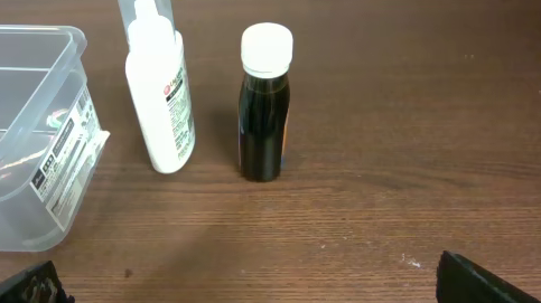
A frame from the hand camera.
How far forward is the white cap, measured from the fingertips along where the gripper points in centimetres?
=> around 14 cm
Ignoring left-right and up-down, how far ahead of the fingers along the gripper's pointing direction is the white spray bottle in centimetres?
=> around 15 cm
is the gripper right of the white cap
Return a boolean.
=> false
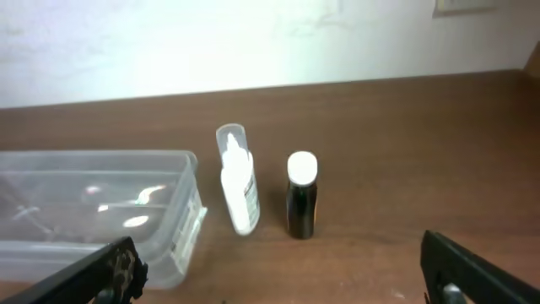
How far forward is the white cap, measured from the fingertips along where the gripper points in centimetres?
=> around 17 cm
Ignoring left-right and up-down, how far ahead of the fingers along the gripper's pointing direction is the white bottle in centimetres?
=> around 18 cm
is the gripper right of the white bottle
Return a boolean.
=> true
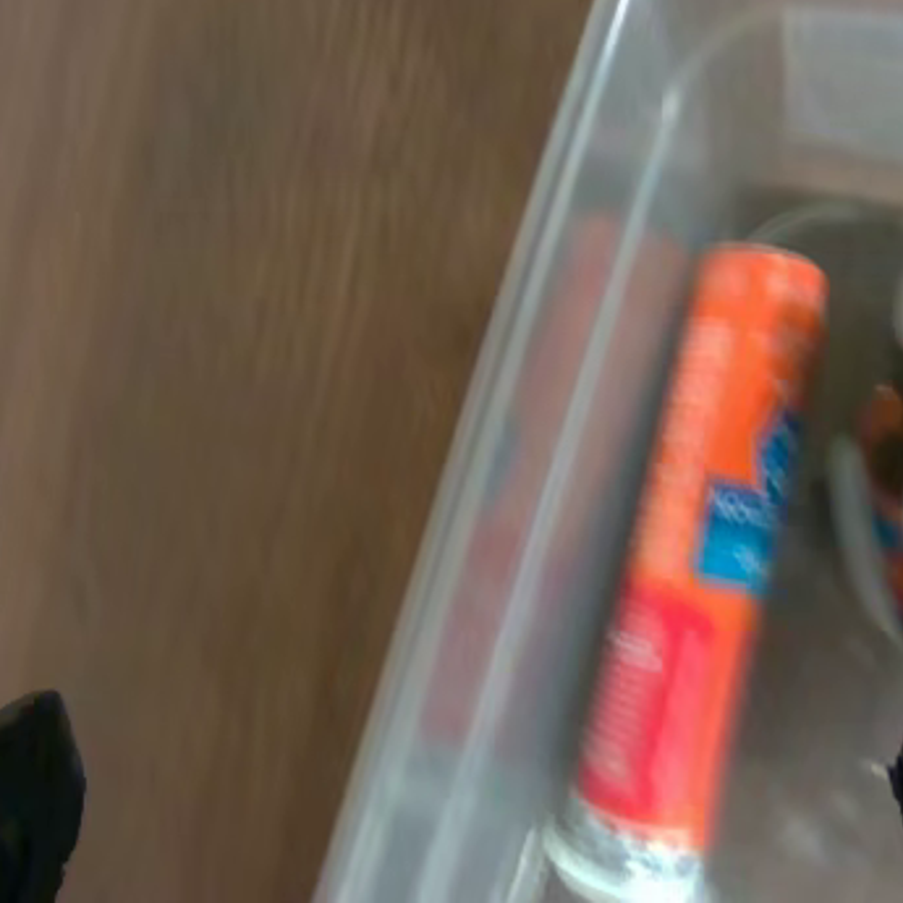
How far forward is the orange tube, measured from the fingertips along where the gripper points in centimetres?
=> around 8 cm
is the gripper right of the orange tube
Return a boolean.
=> false
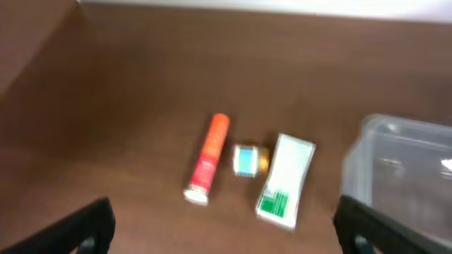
How far forward is the orange tube at x=207, y=168, measured from the fingertips along where the gripper points in centimetres?
=> around 20 cm
is the gripper right of the orange tube at x=207, y=168
Return a boolean.
=> true
